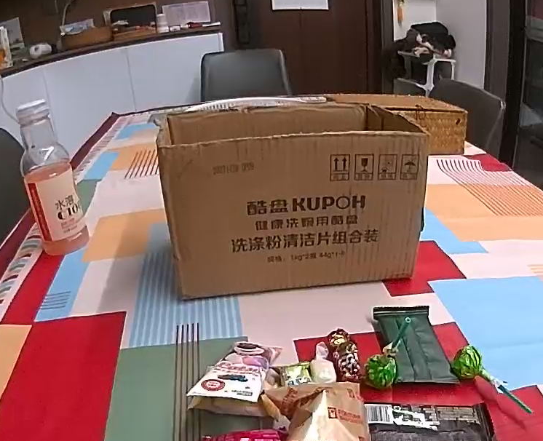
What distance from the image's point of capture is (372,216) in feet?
1.29

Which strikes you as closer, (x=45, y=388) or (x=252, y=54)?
(x=45, y=388)

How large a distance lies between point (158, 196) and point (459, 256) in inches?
16.85

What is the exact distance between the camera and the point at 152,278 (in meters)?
0.45

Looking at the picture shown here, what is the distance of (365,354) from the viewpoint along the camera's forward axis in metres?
0.34

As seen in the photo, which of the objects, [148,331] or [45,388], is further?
[148,331]

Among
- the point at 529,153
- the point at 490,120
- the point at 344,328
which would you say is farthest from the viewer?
the point at 529,153

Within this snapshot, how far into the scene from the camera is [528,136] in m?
1.88

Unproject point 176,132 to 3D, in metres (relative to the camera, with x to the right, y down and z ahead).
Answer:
(-0.099, -0.098, 0.474)

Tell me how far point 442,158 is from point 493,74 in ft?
4.87

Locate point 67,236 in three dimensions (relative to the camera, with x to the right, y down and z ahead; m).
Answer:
(-0.247, 0.011, 0.509)

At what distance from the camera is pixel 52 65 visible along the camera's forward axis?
1.94 metres

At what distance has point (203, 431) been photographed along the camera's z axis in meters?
0.27

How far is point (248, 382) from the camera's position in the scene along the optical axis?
24.9 cm

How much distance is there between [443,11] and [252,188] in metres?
2.48

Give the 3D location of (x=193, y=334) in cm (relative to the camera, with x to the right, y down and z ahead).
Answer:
(-6.6, 9.6, 36.5)

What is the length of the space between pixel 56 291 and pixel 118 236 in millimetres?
125

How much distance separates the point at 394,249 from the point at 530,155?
74.17 inches

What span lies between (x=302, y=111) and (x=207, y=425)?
1.128 feet

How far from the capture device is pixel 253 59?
191.8cm

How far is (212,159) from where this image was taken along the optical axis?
35.0cm

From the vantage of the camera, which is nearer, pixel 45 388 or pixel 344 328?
pixel 45 388

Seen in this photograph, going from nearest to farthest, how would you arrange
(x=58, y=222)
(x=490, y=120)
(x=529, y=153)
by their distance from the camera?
(x=58, y=222), (x=490, y=120), (x=529, y=153)
